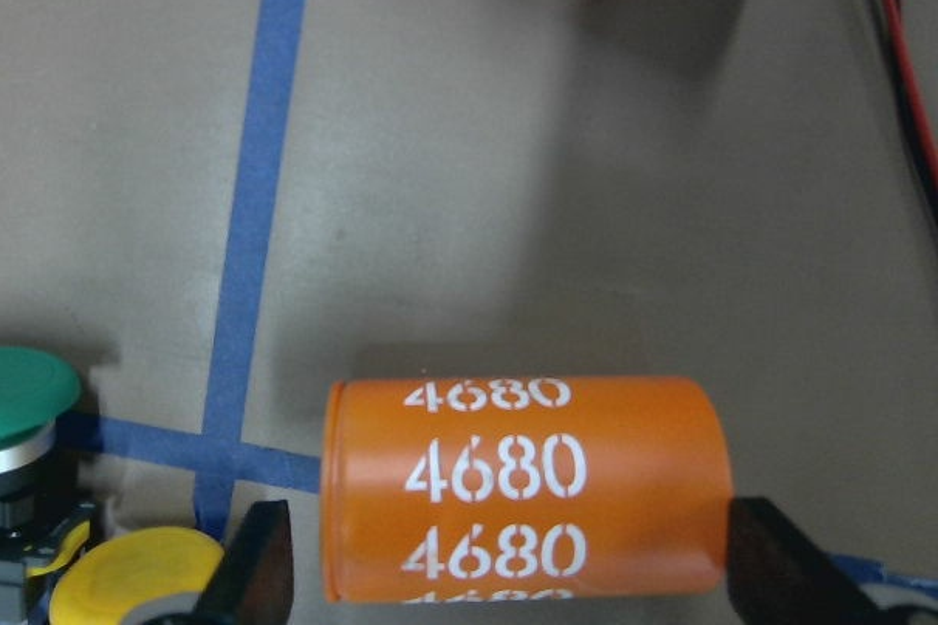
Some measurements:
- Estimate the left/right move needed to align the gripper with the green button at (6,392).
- Approximately 10.8 cm to the left.
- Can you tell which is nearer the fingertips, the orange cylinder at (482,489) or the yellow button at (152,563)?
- Looks like the orange cylinder.
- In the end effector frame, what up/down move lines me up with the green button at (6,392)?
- Moving 2.8 cm up aligns it.
